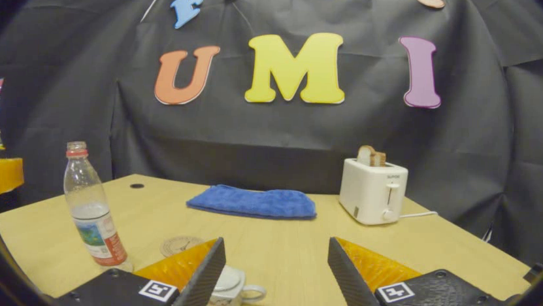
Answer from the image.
> Estimate how far from the lens point (110,140) is. Tell me briefly.
The distance between the lens and point (110,140) is 31.6 inches.
> What's the distance to point (319,150) from the camera position? Tell me briefly.
Along the camera's viewing axis, point (319,150) is 28.5 inches out.
> Which is farther from the spot the photo was taken from, point (428,110) or point (447,225)? Tell me briefly.
Of the pair point (428,110) and point (447,225), the one farther out is point (428,110).
> So how far away from us is point (385,182) in this picture? Tell me briefly.
Point (385,182) has a depth from the camera of 17.9 inches.
> how far away is point (274,122) from point (110,140)
Tell me briefly.
The distance from point (110,140) to point (274,122) is 30.2 inches.
